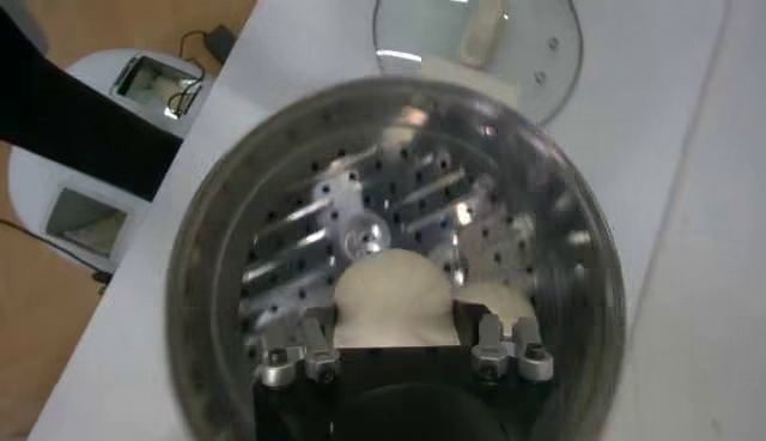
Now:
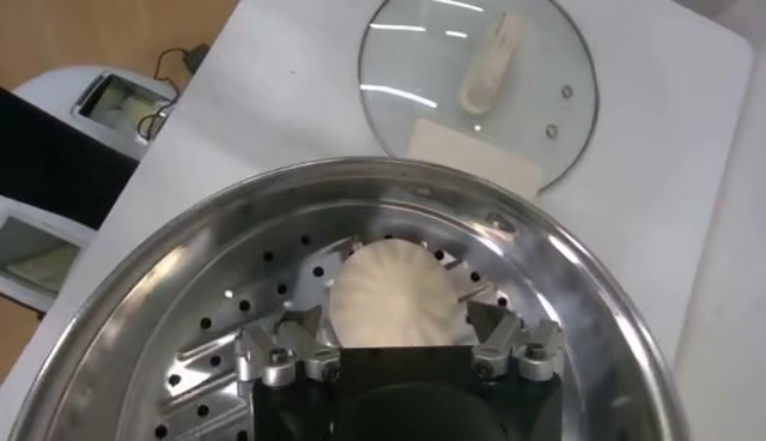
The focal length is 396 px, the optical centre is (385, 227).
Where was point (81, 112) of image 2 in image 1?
[119, 91]
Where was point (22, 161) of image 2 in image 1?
[80, 133]
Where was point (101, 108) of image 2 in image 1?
[135, 88]
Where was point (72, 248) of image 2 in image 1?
[120, 215]
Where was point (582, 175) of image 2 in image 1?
[567, 115]
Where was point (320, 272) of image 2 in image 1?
[354, 178]
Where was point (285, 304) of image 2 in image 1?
[329, 201]
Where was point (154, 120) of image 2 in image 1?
[183, 97]
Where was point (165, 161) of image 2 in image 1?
[218, 114]
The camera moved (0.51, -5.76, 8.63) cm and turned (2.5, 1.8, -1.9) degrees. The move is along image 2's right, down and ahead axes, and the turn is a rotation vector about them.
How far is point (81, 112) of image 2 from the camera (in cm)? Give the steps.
Same point in image 1: (119, 91)
Lens distortion: small
Without the rotation = (119, 91) rotated by (-2.5, -1.8, 1.9) degrees = (109, 98)
Disparity in x = 109 - 81 = 28 px
Pixels from centre = 109 - 385 = -276 px
Depth = (focal length * move right - pixels from centre * move ahead) / disparity = (396 * 0.51 - (-276) * 8.63) / 28 = (201.96 - (-2381.88)) / 28 = 2583.84 / 28 = 92.3 cm
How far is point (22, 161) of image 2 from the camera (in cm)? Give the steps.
Same point in image 1: (80, 133)
Lens distortion: small
Without the rotation = (80, 133) rotated by (-2.5, -1.8, 1.9) degrees = (66, 139)
Disparity in x = 66 - 22 = 44 px
Pixels from centre = 66 - 385 = -319 px
Depth = (focal length * move right - pixels from centre * move ahead) / disparity = (396 * 0.51 - (-319) * 8.63) / 44 = (201.96 - (-2752.97)) / 44 = 2954.93 / 44 = 67.2 cm
